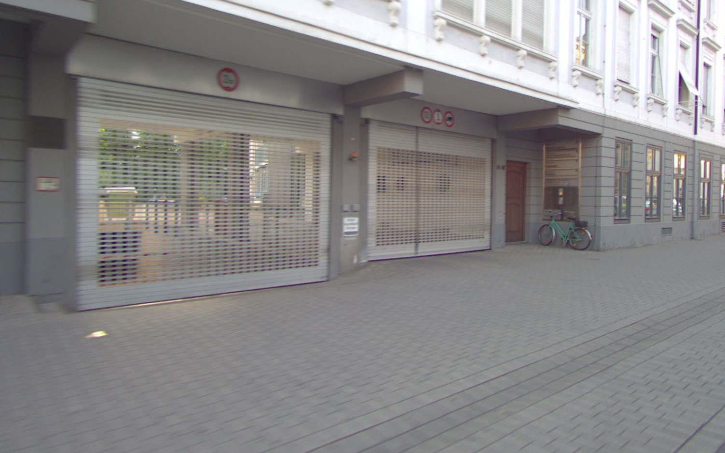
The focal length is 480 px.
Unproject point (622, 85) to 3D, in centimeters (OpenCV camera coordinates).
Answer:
(765, -399, 1390)

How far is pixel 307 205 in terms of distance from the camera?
9.60 m

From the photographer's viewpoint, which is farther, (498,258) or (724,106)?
(724,106)

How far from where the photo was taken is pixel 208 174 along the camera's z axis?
27.2 feet

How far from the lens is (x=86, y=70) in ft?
23.0

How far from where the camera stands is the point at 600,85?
43.4 ft

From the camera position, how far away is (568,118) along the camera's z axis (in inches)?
481

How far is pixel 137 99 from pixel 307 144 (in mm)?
3194

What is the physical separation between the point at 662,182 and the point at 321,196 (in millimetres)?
13223

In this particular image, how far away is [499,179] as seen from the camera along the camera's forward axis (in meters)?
13.6

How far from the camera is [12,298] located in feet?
21.2

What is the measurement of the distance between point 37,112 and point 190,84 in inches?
88.2

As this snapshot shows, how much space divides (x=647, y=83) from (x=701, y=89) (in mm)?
5630

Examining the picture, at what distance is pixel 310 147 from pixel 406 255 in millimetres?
3536

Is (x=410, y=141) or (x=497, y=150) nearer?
(x=410, y=141)

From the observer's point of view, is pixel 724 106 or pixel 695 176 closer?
pixel 695 176

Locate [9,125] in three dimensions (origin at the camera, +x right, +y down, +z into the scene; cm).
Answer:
(-486, -134, 659)

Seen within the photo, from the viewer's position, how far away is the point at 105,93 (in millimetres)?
7240

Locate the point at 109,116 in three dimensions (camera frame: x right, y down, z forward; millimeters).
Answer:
(-3842, -1606, 7251)

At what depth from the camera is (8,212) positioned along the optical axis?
6.67 m

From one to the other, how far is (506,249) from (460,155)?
314cm

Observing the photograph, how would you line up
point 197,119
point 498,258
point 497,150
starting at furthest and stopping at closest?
1. point 497,150
2. point 498,258
3. point 197,119

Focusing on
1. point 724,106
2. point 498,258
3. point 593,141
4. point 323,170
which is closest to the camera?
point 323,170
